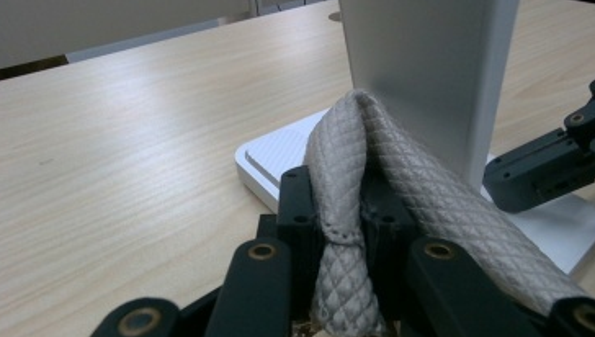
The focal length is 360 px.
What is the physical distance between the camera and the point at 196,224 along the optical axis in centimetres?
20.3

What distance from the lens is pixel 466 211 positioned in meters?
0.084

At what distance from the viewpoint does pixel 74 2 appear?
4.320 feet

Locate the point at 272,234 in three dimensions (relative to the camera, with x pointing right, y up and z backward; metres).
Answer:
(-0.006, -0.016, -0.083)

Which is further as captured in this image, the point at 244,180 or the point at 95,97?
the point at 95,97

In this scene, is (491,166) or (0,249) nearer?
(491,166)

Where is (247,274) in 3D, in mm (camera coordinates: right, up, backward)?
(-9, -19, -64)

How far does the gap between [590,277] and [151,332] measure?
19.1 cm

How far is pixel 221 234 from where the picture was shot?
196 millimetres

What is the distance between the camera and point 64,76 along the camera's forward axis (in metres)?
0.384

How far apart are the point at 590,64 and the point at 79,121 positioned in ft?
1.506

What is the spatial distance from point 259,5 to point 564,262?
5.638 feet

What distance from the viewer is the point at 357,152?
94mm

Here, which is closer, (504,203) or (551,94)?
(504,203)

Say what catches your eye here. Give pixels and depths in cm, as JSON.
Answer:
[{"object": "folded grey quilted cloth", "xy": [339, 184], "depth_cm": 8.7}]

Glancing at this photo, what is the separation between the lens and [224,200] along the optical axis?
0.217 metres

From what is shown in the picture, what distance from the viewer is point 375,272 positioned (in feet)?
0.258

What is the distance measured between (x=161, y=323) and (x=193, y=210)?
0.531 feet
